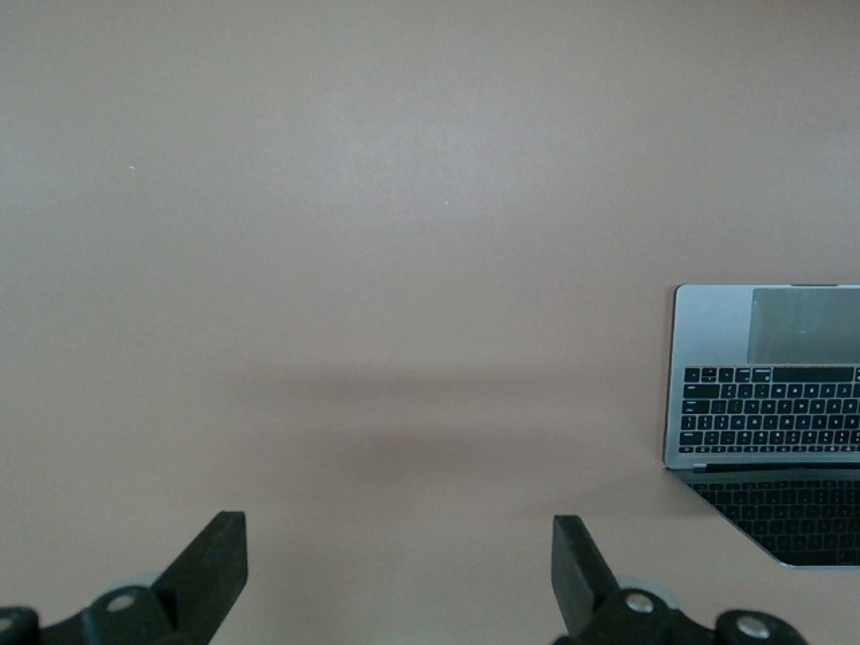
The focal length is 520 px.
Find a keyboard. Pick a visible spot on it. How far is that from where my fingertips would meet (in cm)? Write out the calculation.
Where the fingertips would meet: at (401, 525), depth ~ 16.4 cm
Keyboard: at (742, 409), depth ~ 58.2 cm
Ahead = object depth - fingertip depth = 58.2 - 16.4 = 41.8 cm
Right of the fingertips ~ 35.7 cm
Down from the fingertips ~ 2.9 cm
Total distance = sqrt(ahead**2 + right**2 + down**2) = sqrt(41.8**2 + 35.7**2 + 2.9**2) = 55.0 cm
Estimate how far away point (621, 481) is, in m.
0.597
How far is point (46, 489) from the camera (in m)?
0.586
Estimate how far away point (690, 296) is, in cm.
56.2
